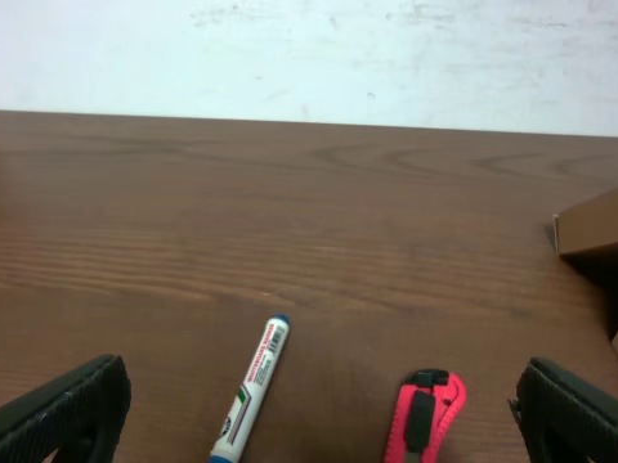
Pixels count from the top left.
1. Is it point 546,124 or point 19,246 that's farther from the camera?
Point 546,124.
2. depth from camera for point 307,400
Approx. 9.9 in.
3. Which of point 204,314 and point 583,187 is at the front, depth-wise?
Point 204,314.
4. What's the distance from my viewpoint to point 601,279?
Approx. 13.3 in.
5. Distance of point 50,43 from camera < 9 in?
No.
